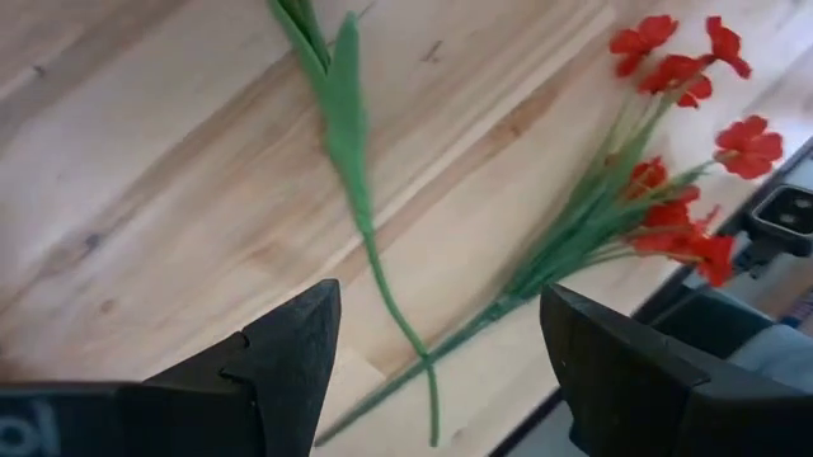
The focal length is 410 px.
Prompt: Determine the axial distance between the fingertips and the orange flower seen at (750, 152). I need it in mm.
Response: 143 mm

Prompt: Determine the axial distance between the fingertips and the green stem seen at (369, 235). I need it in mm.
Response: 98 mm

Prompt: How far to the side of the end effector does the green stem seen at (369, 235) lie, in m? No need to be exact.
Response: left: 0.03 m

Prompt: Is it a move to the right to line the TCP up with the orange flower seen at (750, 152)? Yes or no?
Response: yes

